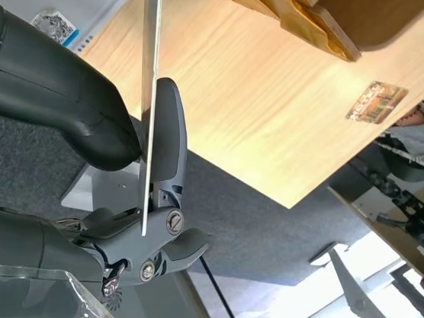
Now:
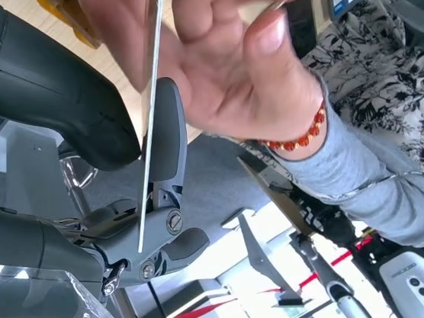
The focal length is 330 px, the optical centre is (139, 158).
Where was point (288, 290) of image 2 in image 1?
out of view
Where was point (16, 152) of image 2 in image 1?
[101, 190]
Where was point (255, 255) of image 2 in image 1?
[355, 297]
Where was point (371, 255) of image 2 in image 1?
out of view
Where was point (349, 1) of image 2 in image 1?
out of view
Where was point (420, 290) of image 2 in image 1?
out of view
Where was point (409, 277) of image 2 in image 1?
out of view
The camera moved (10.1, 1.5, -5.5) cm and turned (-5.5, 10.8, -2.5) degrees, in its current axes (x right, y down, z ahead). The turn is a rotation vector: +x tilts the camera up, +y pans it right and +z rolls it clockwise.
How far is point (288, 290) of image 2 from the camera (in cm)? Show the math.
Same point in image 1: out of view, so can't triangulate
Estimated depth ≈ 333.9 cm
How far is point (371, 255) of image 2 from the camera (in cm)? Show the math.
Same point in image 1: out of view, so can't triangulate
Estimated depth ≈ 161.7 cm
